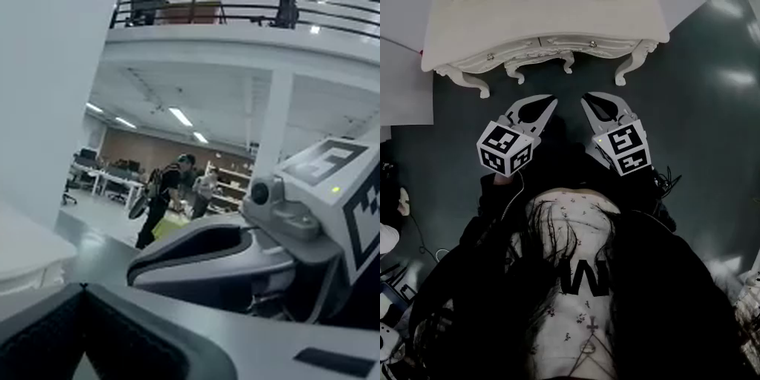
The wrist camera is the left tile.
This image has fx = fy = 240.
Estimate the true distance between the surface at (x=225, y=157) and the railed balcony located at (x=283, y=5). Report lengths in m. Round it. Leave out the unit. 3.34
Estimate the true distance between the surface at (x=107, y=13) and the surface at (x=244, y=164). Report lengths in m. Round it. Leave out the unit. 4.89
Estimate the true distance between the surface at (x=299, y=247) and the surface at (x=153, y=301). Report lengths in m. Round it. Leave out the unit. 0.12
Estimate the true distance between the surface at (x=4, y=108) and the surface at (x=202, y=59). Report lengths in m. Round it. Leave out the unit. 2.55
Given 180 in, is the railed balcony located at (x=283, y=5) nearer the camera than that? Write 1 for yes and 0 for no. 1
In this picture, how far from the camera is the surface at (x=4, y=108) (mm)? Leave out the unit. 576
